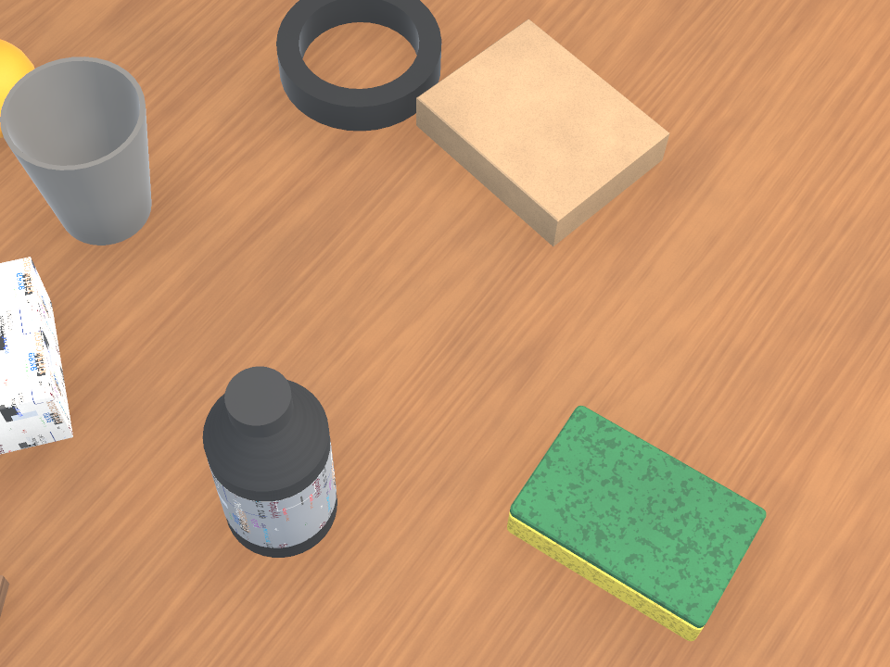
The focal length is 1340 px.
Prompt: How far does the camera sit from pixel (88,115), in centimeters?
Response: 78.1 centimeters.

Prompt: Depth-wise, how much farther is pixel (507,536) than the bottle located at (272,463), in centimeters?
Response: 9.5 centimeters.

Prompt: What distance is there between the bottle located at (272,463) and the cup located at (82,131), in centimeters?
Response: 28.1 centimeters.

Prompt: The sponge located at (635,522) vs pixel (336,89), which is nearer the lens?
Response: The sponge located at (635,522).

